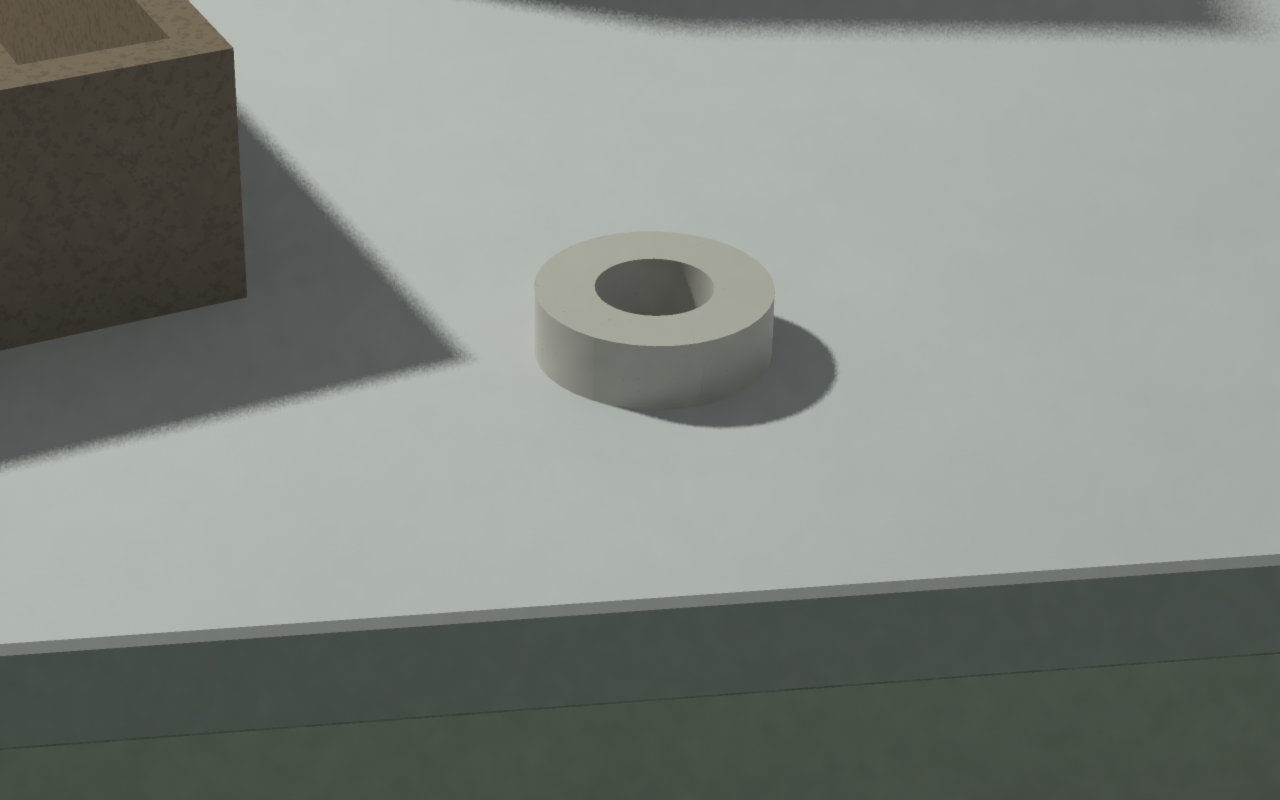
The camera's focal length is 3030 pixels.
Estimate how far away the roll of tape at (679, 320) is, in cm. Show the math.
Real size ≈ 6.3 cm
Endpoints: (534, 320), (773, 320)
Size in the image = 773 − 534 = 239 px
Depth = focal length × real size / size in the image = 3030 × 6.3 / 239 = 79.9 cm
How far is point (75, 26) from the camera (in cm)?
88.8
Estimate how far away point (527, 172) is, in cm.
90.9
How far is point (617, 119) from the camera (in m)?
0.942
